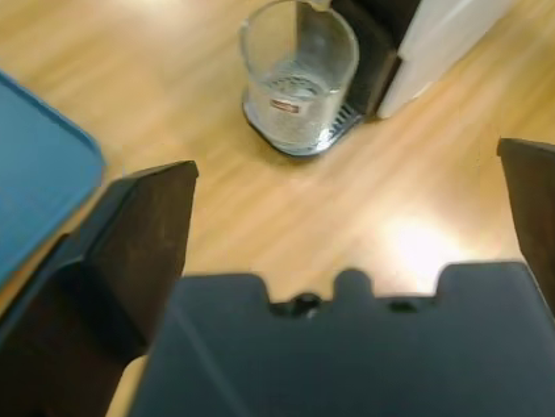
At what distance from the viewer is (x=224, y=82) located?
0.34 m

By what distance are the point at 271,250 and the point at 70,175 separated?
16.0 cm

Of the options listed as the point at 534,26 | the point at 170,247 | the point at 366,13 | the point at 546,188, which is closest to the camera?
the point at 546,188

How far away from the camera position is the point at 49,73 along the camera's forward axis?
343 millimetres

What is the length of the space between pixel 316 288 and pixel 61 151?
0.722 ft

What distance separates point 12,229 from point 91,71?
0.14 meters

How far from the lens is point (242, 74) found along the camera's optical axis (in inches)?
13.67

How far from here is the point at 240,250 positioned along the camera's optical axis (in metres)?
0.31

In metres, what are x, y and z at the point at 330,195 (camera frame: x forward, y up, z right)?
(0.322, 0.011, 0.044)

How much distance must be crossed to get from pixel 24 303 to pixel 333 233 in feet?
0.84

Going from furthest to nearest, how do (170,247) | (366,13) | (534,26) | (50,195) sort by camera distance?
(534,26), (50,195), (366,13), (170,247)

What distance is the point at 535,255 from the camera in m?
0.09

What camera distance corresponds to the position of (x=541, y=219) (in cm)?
9.0

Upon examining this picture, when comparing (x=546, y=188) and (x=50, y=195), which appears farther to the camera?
(x=50, y=195)

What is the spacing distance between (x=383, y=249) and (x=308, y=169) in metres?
0.09

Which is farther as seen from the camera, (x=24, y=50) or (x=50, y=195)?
(x=24, y=50)

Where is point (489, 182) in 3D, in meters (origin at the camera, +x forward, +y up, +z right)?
(0.327, 0.023, 0.191)

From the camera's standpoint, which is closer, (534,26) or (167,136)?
(167,136)

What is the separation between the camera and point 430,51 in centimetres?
25.2

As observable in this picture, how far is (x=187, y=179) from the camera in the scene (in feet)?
0.40

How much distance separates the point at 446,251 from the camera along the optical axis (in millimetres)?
311

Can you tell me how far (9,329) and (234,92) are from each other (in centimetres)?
29.8

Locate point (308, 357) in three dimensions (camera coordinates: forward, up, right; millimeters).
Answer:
(49, -18, 4)
